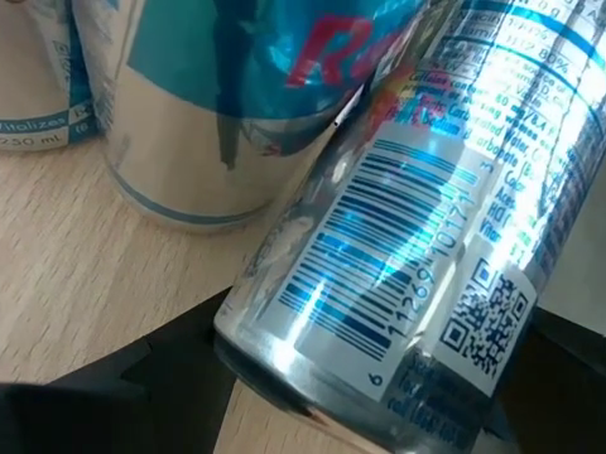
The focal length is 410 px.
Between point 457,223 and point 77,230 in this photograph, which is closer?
point 457,223

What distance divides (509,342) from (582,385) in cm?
1.4

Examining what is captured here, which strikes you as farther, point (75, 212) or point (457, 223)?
point (75, 212)

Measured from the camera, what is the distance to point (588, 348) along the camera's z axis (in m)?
0.067

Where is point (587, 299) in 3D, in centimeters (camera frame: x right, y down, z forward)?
(101.5, 25.9, 140.6)

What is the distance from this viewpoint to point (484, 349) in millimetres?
73

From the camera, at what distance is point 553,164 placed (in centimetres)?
8.1

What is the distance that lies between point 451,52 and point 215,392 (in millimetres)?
88

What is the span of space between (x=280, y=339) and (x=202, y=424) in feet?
0.080

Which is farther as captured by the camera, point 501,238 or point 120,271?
point 120,271

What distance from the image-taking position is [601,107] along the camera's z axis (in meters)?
0.087

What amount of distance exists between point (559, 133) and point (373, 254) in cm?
4.8

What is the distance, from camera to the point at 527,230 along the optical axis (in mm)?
78

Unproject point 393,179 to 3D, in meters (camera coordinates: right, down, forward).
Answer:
(0.018, -0.009, 0.079)

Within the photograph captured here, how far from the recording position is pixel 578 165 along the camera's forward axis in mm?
84

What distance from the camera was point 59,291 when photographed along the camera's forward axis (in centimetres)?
12.4

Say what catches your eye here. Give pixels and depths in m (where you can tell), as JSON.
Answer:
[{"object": "standing can", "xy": [213, 126]}, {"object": "shelf", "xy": [24, 252], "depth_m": 0.125}]

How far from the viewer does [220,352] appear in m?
0.080
